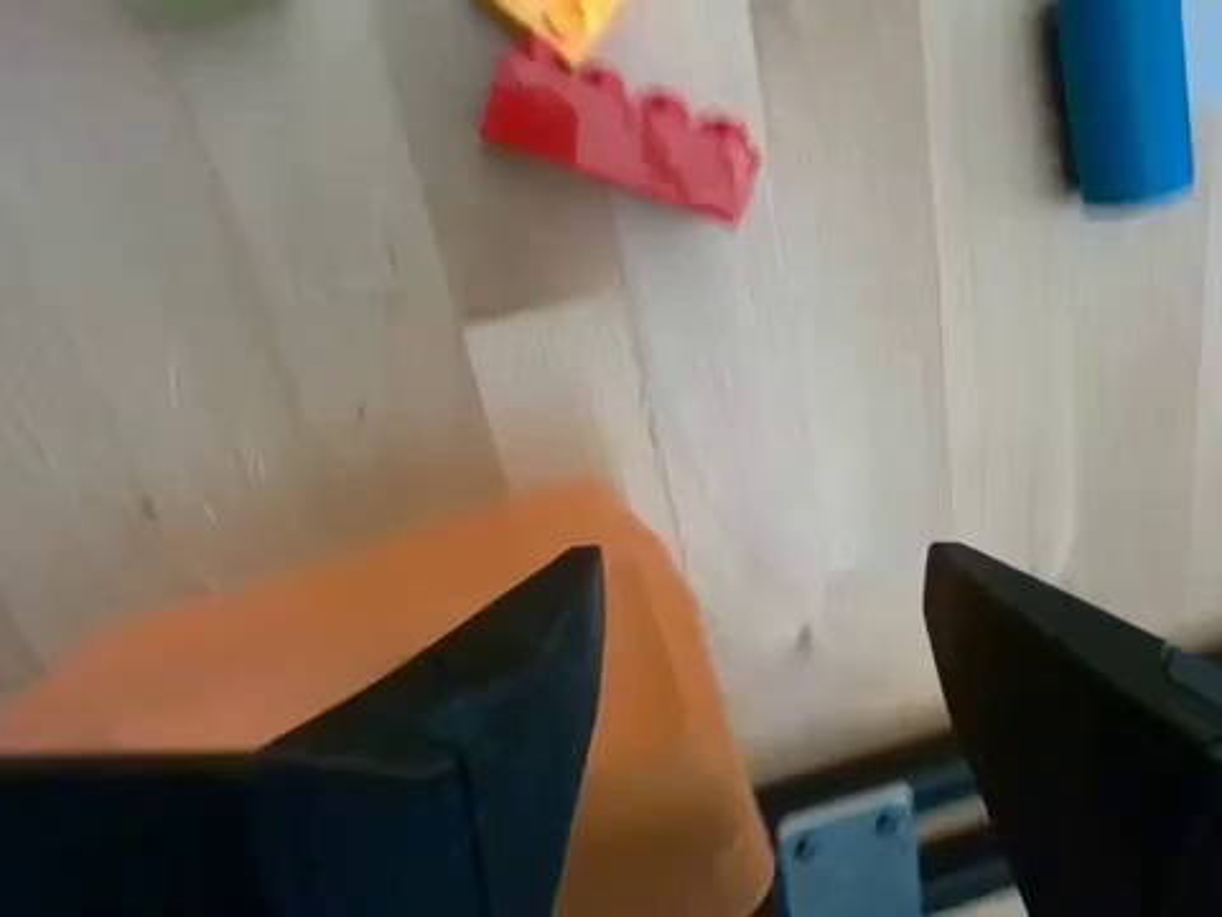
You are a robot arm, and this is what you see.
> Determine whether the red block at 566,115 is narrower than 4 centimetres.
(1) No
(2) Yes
2
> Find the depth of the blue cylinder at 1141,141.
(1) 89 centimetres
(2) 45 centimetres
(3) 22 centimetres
3
